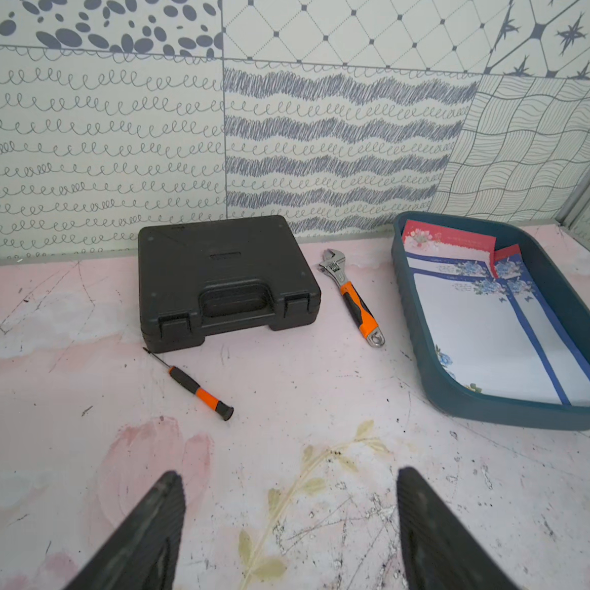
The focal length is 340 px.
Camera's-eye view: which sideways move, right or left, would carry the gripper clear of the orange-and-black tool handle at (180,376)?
Right
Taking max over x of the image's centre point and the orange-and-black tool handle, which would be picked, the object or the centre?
The centre
